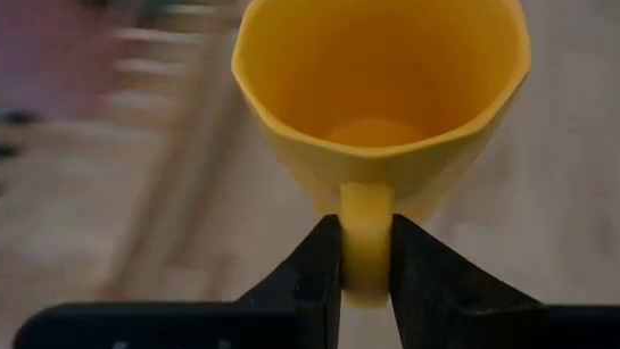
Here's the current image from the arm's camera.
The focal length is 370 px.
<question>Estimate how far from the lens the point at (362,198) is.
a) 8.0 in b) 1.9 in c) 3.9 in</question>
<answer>c</answer>
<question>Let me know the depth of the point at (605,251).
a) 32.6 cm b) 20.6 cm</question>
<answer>a</answer>
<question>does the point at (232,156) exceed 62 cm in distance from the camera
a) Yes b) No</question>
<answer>b</answer>
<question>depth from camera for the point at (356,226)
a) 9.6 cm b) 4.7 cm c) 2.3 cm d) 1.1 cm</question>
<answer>a</answer>
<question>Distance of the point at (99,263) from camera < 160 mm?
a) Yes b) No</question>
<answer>b</answer>
